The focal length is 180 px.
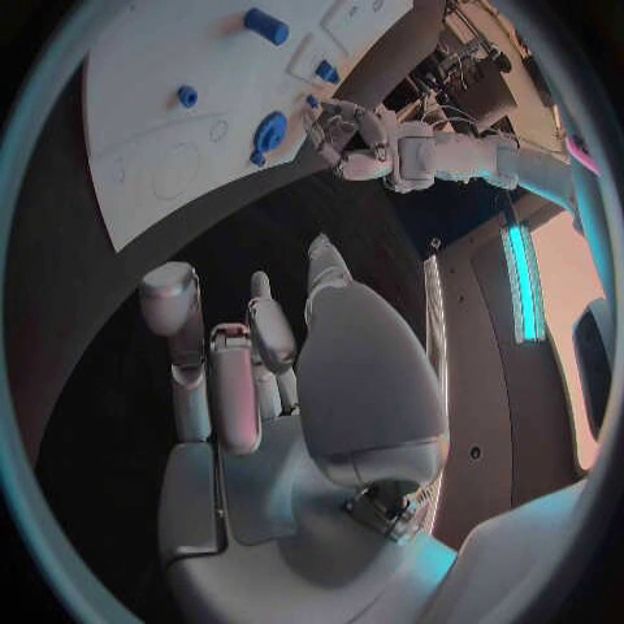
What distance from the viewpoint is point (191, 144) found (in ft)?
0.43

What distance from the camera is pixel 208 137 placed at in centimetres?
14.4

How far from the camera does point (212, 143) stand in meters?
0.16

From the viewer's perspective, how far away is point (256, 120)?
0.18 m

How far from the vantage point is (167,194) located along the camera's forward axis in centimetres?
15.3

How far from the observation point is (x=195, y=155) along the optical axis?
0.15 meters

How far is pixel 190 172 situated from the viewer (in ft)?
0.53
